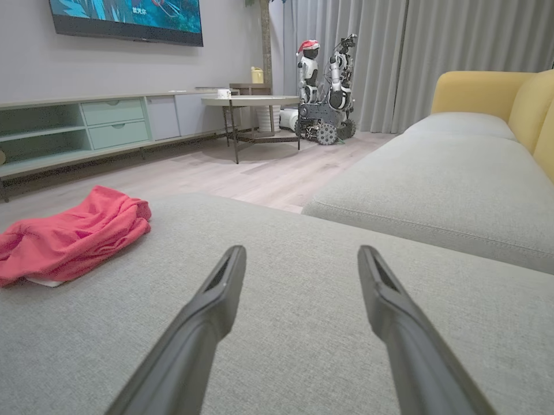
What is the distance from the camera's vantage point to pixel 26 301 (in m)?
0.297

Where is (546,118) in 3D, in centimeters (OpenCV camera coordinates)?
(109.7, -36.9, 108.2)

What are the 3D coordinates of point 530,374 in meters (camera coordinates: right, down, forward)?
(0.178, 0.118, 0.173)

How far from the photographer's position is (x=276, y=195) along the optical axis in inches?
62.68

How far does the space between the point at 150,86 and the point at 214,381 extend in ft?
8.850

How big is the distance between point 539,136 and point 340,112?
198.5 cm

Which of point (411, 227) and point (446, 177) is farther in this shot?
point (446, 177)

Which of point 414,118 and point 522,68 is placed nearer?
point 522,68

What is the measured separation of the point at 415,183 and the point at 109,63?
2.359 metres

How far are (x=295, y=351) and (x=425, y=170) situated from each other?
64.4cm

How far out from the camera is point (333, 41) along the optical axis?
3512 millimetres

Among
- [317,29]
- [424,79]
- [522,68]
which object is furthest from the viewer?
[317,29]

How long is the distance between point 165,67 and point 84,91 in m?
0.723

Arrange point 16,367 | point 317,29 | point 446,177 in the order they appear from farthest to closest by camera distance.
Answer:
point 317,29
point 446,177
point 16,367

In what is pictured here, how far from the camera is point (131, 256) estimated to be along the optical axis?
35.6 cm

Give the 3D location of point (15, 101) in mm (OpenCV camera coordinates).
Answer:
(-1386, -561, 1602)

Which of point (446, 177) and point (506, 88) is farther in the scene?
point (506, 88)

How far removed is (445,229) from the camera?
0.486 meters

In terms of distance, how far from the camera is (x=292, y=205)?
4.783 feet

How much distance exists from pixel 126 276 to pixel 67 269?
0.060 metres

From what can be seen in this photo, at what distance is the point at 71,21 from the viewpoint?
1.893m

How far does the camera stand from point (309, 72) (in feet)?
11.310

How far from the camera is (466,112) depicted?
7.162 ft
